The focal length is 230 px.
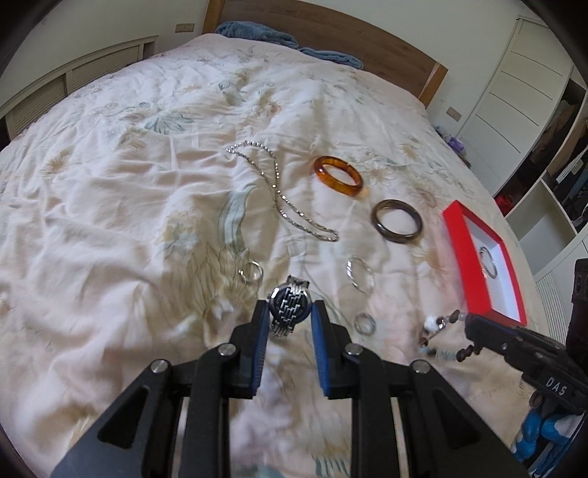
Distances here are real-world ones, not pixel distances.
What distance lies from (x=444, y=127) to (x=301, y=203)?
7.052 ft

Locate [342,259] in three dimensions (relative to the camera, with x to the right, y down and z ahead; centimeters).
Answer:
(5.1, 1.1, 21.9)

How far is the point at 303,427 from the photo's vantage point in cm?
12.2

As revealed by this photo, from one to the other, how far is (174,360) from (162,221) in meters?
0.111

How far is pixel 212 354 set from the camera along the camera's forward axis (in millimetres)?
74

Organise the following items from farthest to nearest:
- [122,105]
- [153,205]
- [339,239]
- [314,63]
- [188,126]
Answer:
1. [314,63]
2. [122,105]
3. [188,126]
4. [339,239]
5. [153,205]

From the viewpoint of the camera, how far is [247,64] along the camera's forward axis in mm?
649

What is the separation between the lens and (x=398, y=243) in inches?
10.43

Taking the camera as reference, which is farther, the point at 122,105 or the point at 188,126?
the point at 122,105

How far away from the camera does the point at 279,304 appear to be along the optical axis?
0.377 ft

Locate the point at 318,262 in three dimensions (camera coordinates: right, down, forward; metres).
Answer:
(0.026, 0.014, 0.211)

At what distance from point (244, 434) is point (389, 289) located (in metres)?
0.190

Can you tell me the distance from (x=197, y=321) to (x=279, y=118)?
0.333m

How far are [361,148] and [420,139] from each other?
48.0 centimetres

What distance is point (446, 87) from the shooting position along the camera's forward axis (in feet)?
3.903

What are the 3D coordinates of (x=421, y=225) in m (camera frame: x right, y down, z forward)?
(0.178, -0.029, 0.271)

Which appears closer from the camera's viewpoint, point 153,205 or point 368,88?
point 153,205

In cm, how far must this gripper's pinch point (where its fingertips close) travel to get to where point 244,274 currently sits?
6.4

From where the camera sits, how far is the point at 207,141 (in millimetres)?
252

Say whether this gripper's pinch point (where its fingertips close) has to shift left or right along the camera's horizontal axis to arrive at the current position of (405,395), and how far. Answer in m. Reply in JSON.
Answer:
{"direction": "right", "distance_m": 0.040}

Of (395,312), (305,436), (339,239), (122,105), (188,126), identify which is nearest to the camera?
(305,436)

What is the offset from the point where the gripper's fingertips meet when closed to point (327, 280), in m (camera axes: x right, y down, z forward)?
(0.033, -0.005, 0.070)

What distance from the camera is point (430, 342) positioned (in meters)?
0.195

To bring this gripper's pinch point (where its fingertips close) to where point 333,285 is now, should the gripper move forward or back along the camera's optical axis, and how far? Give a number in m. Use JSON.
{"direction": "forward", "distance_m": 0.068}

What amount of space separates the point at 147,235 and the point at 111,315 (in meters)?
0.073

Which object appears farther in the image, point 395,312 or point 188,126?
point 188,126

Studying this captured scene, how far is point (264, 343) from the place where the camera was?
0.096 meters
